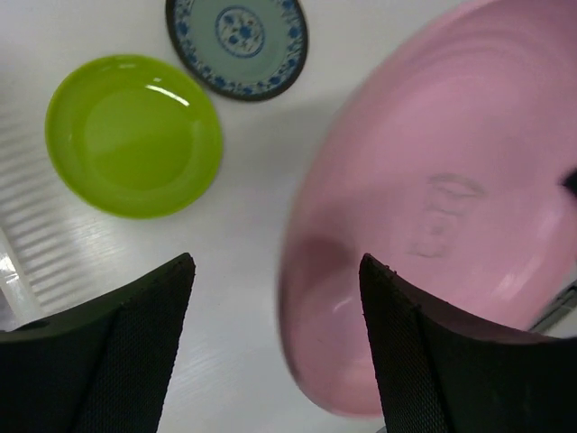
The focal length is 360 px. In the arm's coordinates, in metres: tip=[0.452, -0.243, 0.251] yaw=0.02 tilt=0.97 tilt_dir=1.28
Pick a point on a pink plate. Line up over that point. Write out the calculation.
Pink plate: pixel (439, 169)
Spot straight below the gripper: (274, 259)
Offset right in the picture ≈ 0.069 m
Offset up in the picture ≈ 0.040 m
Picture right, in the arm's axes = (cos(yaw), sin(yaw)) = (cos(0.02), sin(0.02)) = (1.000, 0.020)
Picture up, in the arm's axes = (-sin(yaw), cos(yaw)) = (-0.020, 1.000)
Move = offset right × picture right + offset up × picture up = 0.069 × (1.000, 0.020) + 0.040 × (-0.020, 1.000) = (0.068, 0.041) m
New position = tip + move = (0.452, -0.243) + (0.068, 0.041) = (0.520, -0.202) m
Distance to move = √(0.068² + 0.041²) = 0.079 m
Lined up before the move (within 0.02 m)? 0.079 ≥ 0.02, so no
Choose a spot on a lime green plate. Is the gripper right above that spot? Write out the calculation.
Lime green plate: pixel (135, 137)
Spot straight below the gripper: (274, 259)
Offset right in the picture ≈ -0.053 m
Offset up in the picture ≈ 0.096 m
Picture right, in the arm's axes = (cos(yaw), sin(yaw)) = (cos(0.02), sin(0.02)) = (1.000, 0.020)
Picture up, in the arm's axes = (-sin(yaw), cos(yaw)) = (-0.020, 1.000)
Move = offset right × picture right + offset up × picture up = -0.053 × (1.000, 0.020) + 0.096 × (-0.020, 1.000) = (-0.055, 0.095) m
New position = tip + move = (0.452, -0.243) + (-0.055, 0.095) = (0.397, -0.148) m
Distance to move = √((-0.055)² + 0.095²) = 0.110 m
Lined up (within 0.02 m)? 0.110 ≥ 0.02, so no
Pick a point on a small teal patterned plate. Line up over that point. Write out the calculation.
Small teal patterned plate: pixel (245, 47)
Spot straight below the gripper: (274, 259)
Offset right in the picture ≈ 0.052 m, ignoring height (the point only appears left of the landing spot because of the viewpoint)
Offset up in the picture ≈ 0.204 m
Picture right, in the arm's axes = (cos(yaw), sin(yaw)) = (cos(0.02), sin(0.02)) = (1.000, 0.020)
Picture up, in the arm's axes = (-sin(yaw), cos(yaw)) = (-0.020, 1.000)
Move = offset right × picture right + offset up × picture up = 0.052 × (1.000, 0.020) + 0.204 × (-0.020, 1.000) = (0.048, 0.205) m
New position = tip + move = (0.452, -0.243) + (0.048, 0.205) = (0.500, -0.038) m
Distance to move = √(0.048² + 0.205²) = 0.211 m
Lined up before the move (within 0.02 m)? 0.211 ≥ 0.02, so no
